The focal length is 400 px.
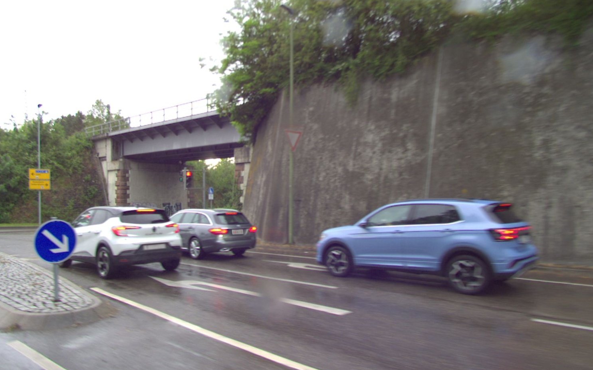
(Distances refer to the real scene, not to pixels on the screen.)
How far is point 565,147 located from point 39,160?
132 feet

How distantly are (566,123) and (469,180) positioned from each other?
7.37 feet

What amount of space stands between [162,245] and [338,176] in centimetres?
662

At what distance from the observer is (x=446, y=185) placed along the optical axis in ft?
35.8

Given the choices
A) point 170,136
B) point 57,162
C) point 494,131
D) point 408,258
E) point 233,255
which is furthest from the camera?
point 57,162

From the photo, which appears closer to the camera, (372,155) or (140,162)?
(372,155)

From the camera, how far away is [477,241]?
6.69 metres

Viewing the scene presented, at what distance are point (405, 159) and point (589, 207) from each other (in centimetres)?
429

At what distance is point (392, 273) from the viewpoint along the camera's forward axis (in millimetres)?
7544

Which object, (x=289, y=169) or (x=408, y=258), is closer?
(x=408, y=258)

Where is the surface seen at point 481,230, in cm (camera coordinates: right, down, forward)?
(294, 72, 673)

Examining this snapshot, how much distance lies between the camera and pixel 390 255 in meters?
7.65

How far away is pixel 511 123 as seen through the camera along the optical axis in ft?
33.8

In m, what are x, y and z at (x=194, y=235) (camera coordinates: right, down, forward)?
(-2.92, 1.42, 11.16)

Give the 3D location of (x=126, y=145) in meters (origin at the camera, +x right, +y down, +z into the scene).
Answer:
(-17.14, -3.87, 39.02)

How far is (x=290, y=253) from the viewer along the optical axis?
13.3 metres

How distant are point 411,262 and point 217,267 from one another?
16.4ft

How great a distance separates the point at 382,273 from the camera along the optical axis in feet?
25.1

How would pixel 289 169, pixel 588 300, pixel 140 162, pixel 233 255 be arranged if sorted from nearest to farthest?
1. pixel 588 300
2. pixel 233 255
3. pixel 289 169
4. pixel 140 162

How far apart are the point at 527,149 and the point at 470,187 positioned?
4.80ft

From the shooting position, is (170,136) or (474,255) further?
(170,136)

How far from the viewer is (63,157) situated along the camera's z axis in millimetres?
37625

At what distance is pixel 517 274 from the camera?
6.47m
